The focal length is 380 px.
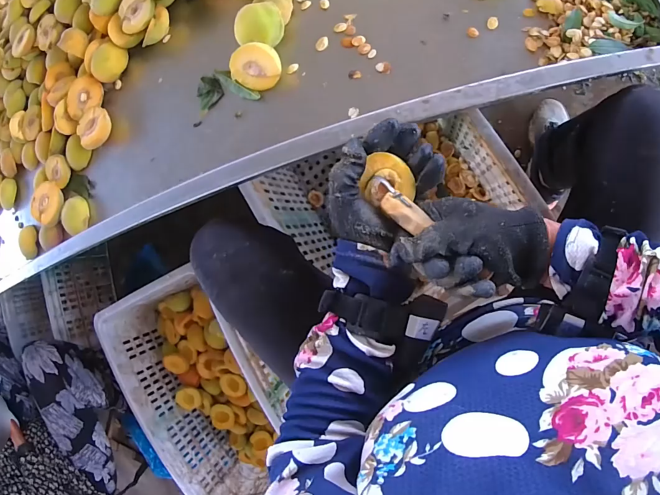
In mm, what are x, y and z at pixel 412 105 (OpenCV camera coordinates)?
(75, -135, 341)

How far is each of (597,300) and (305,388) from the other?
10.65 inches

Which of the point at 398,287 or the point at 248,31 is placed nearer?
the point at 398,287

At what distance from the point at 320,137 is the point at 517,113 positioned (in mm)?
592

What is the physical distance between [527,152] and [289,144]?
0.599 metres

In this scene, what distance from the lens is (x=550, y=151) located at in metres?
0.573

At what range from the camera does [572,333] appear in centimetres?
27.5

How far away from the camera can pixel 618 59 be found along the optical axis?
28.0 centimetres

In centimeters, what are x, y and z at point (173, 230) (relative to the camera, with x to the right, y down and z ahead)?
(-38.5, -3.3, 87.7)

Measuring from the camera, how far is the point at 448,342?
1.233 feet

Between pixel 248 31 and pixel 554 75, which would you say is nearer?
pixel 554 75

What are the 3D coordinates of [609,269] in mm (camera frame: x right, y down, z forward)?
(214, 23, 242)

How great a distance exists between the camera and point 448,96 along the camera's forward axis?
13.18 inches

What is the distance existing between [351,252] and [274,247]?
0.127m

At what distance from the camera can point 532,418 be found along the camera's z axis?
0.651 feet

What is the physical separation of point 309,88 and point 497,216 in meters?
0.271

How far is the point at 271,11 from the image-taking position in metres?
0.387

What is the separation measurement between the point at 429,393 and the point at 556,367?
9.4 cm

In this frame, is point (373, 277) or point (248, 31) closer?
point (373, 277)

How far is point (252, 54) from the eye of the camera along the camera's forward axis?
0.392 m

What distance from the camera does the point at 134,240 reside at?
92.6 cm
